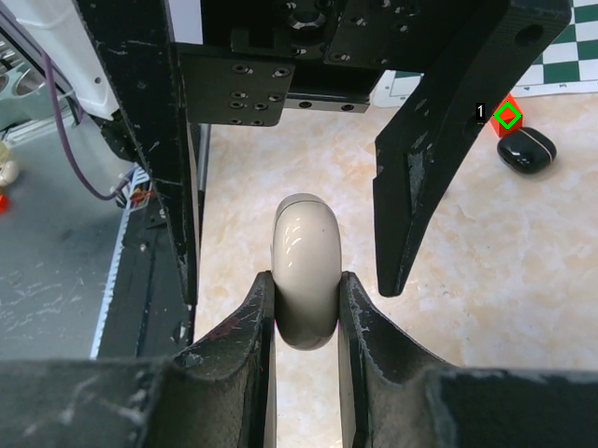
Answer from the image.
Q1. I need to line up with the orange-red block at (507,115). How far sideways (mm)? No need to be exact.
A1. 201 mm to the right

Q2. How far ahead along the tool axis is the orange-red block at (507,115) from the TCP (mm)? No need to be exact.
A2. 289 mm

